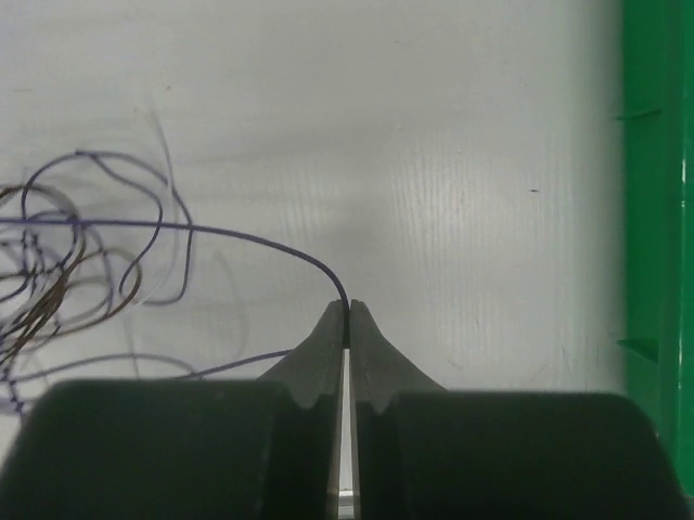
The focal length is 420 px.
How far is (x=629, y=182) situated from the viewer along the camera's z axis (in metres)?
0.247

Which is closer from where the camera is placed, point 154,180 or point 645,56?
point 645,56

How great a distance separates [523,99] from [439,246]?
10.2cm

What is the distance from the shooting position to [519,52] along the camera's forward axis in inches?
10.18

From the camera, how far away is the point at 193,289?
0.275 m

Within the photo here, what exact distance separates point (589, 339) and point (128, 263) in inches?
11.91

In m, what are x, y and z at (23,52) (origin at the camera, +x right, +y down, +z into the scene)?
(-0.200, -0.124, 0.260)

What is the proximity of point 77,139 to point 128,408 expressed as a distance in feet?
0.953

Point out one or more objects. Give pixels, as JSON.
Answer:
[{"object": "purplish cable", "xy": [260, 241]}]

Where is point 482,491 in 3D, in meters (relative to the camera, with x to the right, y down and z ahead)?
(0.009, 0.017, 0.030)

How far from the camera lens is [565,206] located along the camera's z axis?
268mm

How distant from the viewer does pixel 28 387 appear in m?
0.284

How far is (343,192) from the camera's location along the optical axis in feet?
0.879

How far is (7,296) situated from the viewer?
0.277 m

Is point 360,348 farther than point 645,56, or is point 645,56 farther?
point 645,56

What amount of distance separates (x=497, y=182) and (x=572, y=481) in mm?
256

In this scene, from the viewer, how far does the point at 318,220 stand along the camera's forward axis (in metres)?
0.270

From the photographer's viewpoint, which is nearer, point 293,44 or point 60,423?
point 60,423
